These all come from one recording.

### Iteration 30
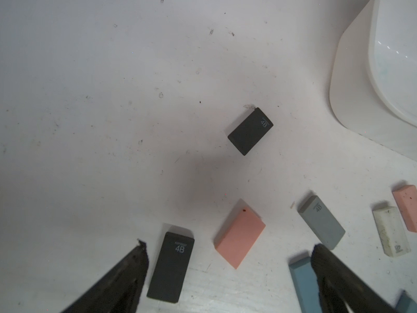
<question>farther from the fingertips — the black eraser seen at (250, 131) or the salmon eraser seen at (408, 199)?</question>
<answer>the salmon eraser</answer>
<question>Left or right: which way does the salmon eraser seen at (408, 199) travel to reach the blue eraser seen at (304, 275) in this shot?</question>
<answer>left</answer>
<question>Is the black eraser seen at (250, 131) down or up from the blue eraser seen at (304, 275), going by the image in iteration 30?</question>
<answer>up</answer>

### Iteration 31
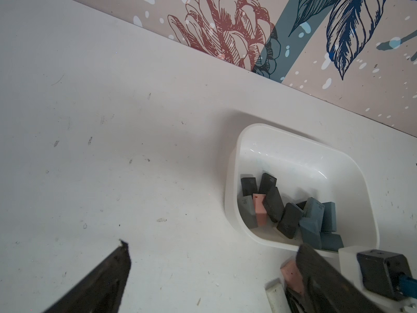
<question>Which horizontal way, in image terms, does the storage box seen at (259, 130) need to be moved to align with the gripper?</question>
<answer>left</answer>
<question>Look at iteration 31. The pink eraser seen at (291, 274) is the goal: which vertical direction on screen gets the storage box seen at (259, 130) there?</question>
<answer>down</answer>
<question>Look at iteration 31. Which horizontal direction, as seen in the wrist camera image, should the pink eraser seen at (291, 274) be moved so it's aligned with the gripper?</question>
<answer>left</answer>
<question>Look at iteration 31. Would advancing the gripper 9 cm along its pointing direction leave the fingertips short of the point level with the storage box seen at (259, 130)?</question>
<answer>yes</answer>
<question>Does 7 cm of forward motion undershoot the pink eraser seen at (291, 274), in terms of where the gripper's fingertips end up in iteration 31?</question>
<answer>yes</answer>
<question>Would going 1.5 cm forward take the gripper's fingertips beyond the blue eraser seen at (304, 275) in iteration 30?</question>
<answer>no</answer>
